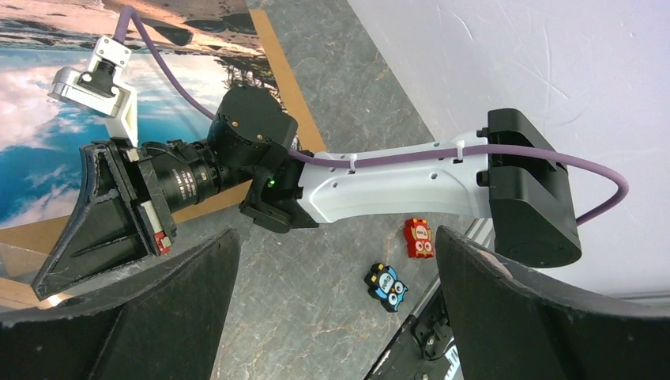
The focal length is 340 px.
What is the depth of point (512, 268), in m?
0.096
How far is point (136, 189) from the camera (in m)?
0.282
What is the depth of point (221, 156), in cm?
30.4
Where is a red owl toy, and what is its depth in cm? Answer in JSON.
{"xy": [417, 229], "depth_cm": 61.4}
